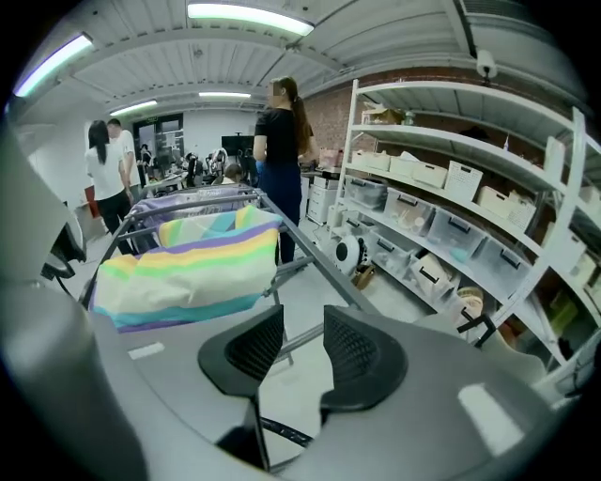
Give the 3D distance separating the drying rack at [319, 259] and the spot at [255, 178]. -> It's about 317.0cm.
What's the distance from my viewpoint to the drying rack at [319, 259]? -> Roughly 23.0cm.
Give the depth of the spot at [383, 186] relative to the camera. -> Roughly 127.0cm from the viewpoint.
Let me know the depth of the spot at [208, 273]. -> About 17.2cm from the camera.
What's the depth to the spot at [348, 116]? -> Depth: 187.4cm.
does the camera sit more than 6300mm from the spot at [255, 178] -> no
